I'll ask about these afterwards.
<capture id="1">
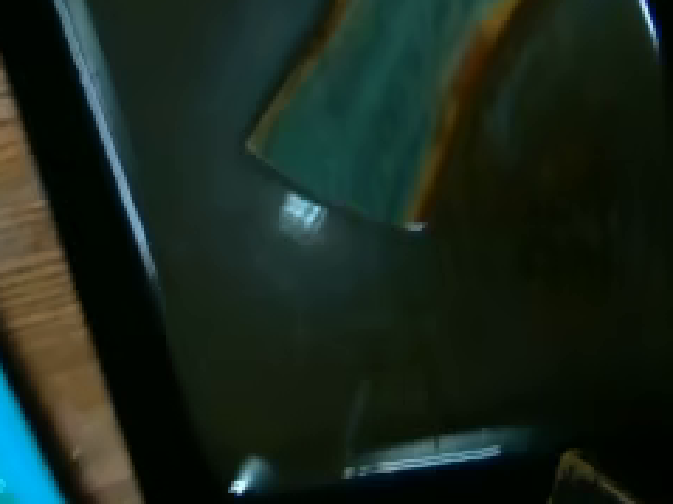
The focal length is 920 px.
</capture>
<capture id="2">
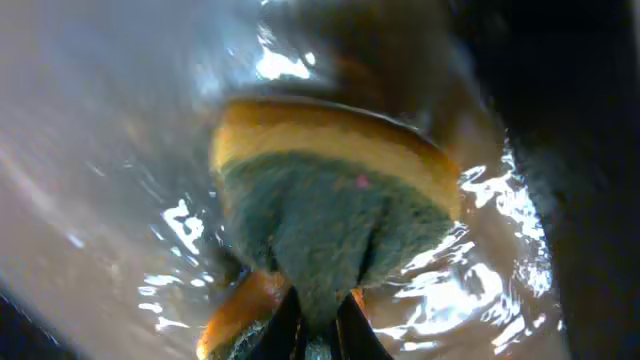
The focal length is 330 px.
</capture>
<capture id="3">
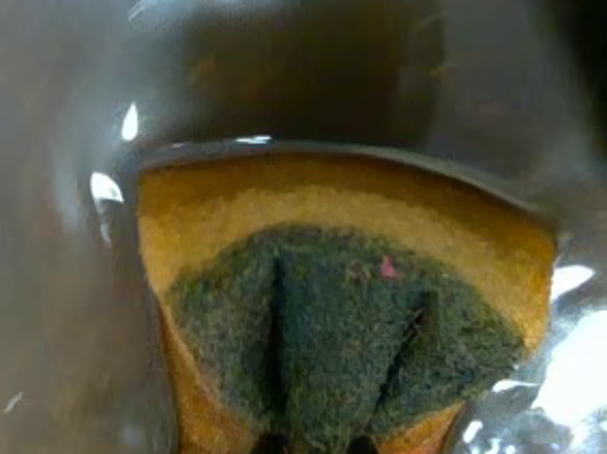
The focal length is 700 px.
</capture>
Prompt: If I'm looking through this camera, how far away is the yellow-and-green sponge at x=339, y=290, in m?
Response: 0.093 metres

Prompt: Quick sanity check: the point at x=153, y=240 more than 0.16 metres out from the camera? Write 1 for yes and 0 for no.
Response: 0

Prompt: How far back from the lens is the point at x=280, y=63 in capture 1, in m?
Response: 0.284 metres

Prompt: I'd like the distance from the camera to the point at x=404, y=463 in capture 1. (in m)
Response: 0.306 metres

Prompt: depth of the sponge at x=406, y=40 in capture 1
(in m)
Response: 0.251 metres

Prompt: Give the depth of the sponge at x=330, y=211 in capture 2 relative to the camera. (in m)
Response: 0.085 metres

